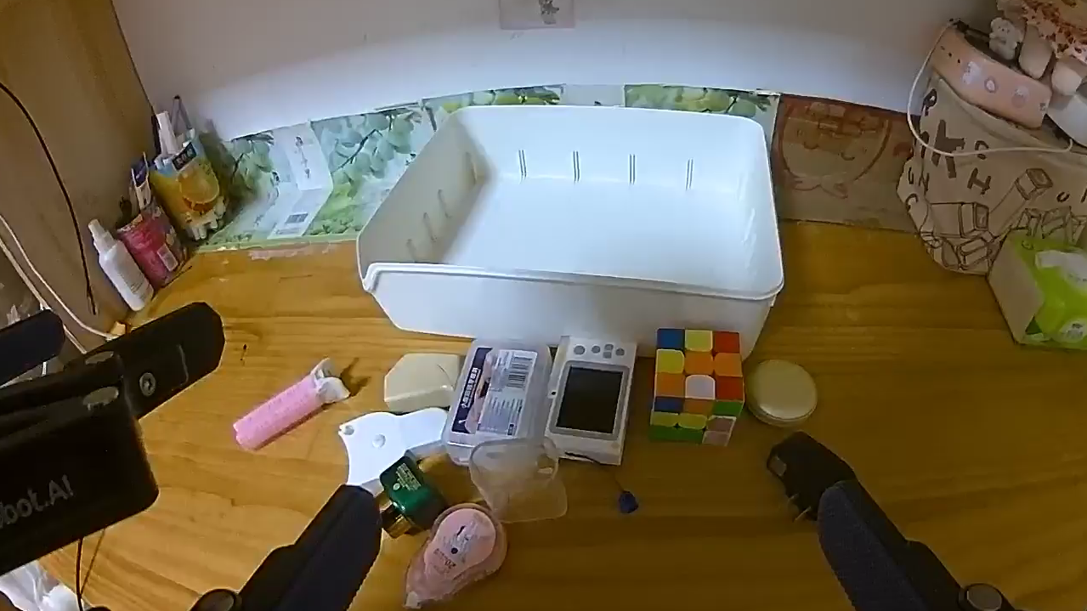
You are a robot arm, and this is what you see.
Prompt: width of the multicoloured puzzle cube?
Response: 55 mm

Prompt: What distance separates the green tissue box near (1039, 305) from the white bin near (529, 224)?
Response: 488 mm

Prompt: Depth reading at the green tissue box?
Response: 343 mm

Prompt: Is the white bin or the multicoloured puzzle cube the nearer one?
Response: the multicoloured puzzle cube

